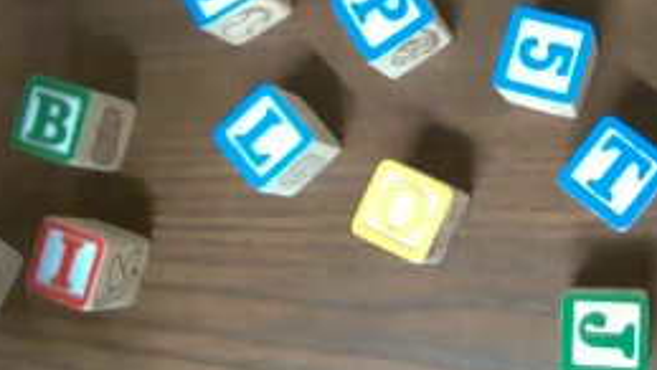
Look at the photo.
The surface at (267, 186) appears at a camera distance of 12.6 inches.
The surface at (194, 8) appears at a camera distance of 13.2 inches.
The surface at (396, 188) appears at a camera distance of 11.8 inches.
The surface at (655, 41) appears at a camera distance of 11.8 inches.
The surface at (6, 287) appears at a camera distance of 15.3 inches.
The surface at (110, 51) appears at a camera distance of 15.1 inches.
